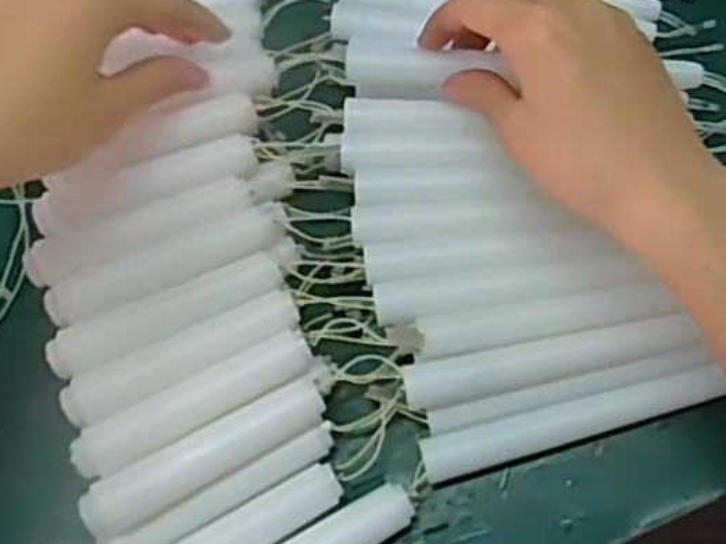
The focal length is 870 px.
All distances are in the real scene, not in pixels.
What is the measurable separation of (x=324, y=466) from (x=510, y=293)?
0.097 m

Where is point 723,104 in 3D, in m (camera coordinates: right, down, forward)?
(0.166, -0.077, 0.377)

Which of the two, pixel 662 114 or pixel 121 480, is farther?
pixel 121 480

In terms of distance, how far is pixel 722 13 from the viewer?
1.293ft

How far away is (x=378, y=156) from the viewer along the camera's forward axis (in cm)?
36.5

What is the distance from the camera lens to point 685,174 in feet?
0.905

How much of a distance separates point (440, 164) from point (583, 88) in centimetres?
9.7

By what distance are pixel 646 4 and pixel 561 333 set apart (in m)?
0.174

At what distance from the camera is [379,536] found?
332 mm

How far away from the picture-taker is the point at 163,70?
35.7 cm

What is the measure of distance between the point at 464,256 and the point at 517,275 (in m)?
0.023

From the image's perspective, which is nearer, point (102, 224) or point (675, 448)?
point (675, 448)

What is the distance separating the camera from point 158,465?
13.06 inches

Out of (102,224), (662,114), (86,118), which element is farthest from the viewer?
(102,224)

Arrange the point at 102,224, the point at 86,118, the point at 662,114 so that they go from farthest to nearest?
the point at 102,224, the point at 86,118, the point at 662,114

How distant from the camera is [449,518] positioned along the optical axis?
0.337 metres

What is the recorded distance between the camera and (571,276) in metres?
0.343

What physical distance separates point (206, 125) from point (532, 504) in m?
0.205

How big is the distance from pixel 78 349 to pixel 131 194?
0.065 meters

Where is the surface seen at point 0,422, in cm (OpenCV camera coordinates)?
(-14.4, 6.0, 38.1)

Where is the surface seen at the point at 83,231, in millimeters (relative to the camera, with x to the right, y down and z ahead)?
(-110, -18, 366)

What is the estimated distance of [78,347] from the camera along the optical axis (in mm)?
349
